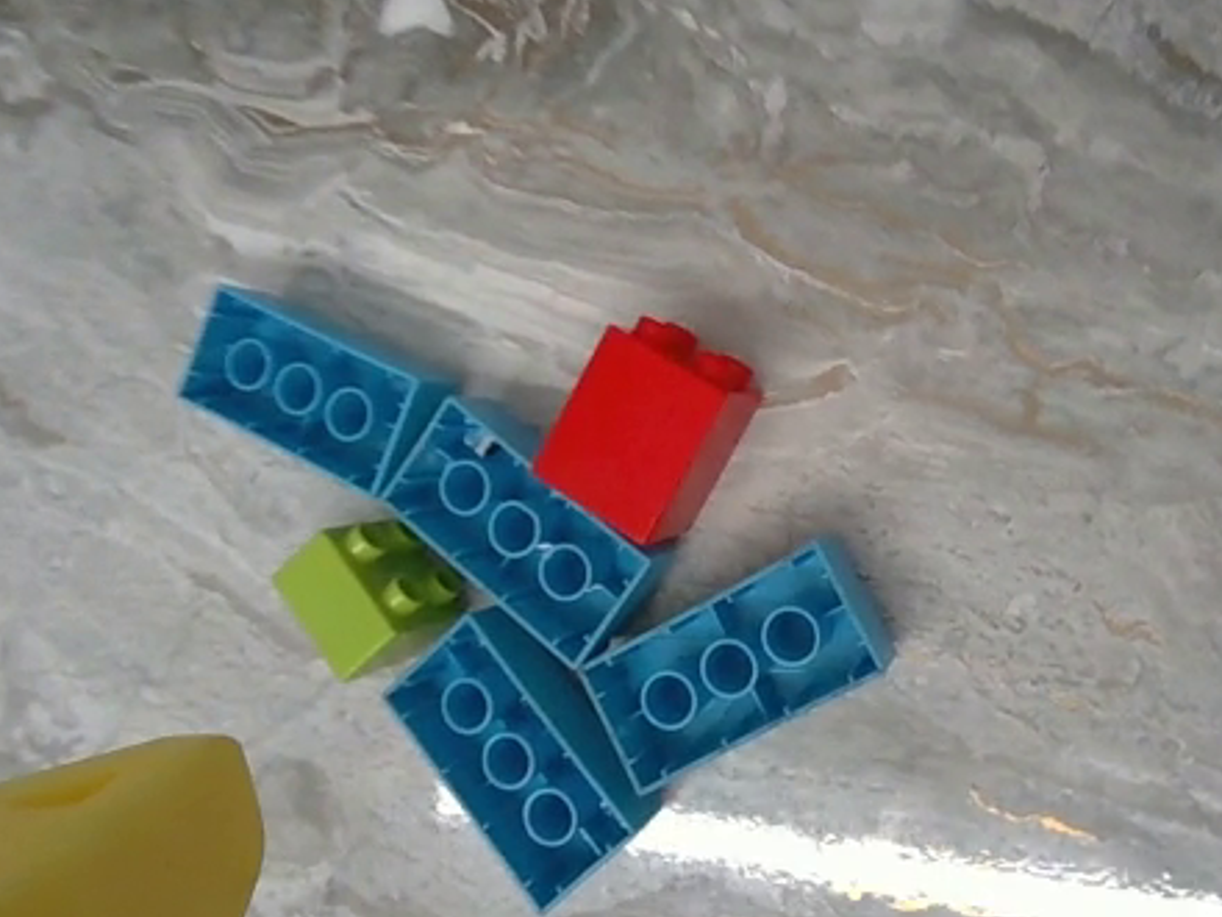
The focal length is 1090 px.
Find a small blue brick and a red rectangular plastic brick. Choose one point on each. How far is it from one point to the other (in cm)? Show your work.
Small blue brick: pixel (792, 637), depth ≈ 24.2 cm
Red rectangular plastic brick: pixel (656, 409), depth ≈ 23.6 cm
Gap in the image plane ≈ 5.9 cm
Depth gap = 24.2 - 23.6 = 0.6 cm
Distance = √(gap in the image plane² + depth gap²) = √(5.9² + 0.6²) = 5.9 cm
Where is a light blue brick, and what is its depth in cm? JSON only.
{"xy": [301, 382], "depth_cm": 27.2}
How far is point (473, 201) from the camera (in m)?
0.28
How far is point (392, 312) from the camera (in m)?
0.29
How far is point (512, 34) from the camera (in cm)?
28.3
